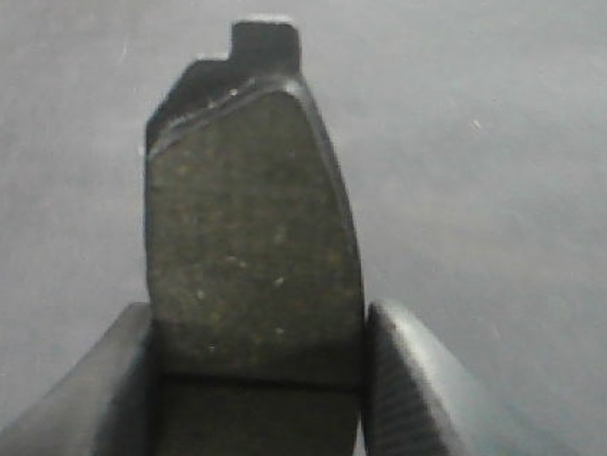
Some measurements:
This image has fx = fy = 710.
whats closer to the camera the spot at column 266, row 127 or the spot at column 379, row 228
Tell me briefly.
The spot at column 266, row 127 is nearer.
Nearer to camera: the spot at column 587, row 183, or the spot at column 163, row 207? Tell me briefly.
The spot at column 163, row 207, I think.
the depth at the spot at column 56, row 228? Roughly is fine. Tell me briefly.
Close to 47 centimetres.
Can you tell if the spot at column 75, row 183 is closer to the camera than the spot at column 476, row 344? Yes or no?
No
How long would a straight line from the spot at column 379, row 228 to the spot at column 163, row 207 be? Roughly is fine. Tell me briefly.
Looks like 38 centimetres.
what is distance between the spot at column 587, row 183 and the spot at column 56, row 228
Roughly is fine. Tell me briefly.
That's roughly 38 centimetres.
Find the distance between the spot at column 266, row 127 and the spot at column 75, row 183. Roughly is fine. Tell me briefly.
It comes to 43 centimetres.
